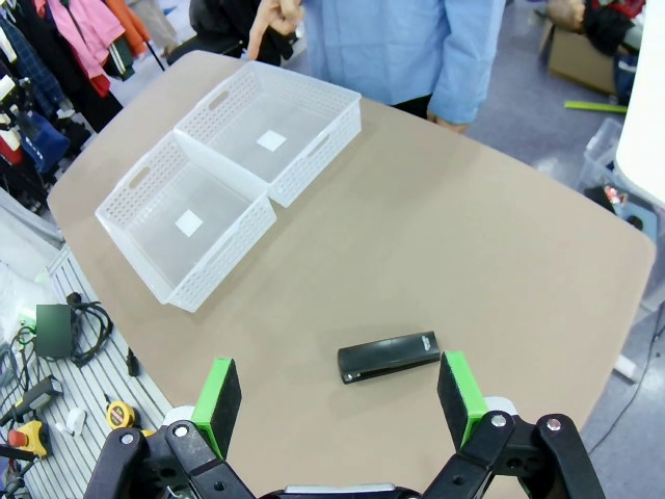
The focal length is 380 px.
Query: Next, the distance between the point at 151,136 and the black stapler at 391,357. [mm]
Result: In the real scene, the point at 151,136 and the black stapler at 391,357 are separated by 725 mm, point to point.
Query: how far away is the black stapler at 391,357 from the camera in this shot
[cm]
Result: The estimated depth of the black stapler at 391,357 from the camera is 40.1 cm.
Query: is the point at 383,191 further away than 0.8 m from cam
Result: no
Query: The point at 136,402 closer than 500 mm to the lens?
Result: no
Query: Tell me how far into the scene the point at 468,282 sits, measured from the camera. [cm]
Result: Relative to the camera, the point at 468,282 sits at a depth of 46.0 cm.
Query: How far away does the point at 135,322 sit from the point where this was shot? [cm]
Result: Measured from the camera, the point at 135,322 is 55.2 cm away.
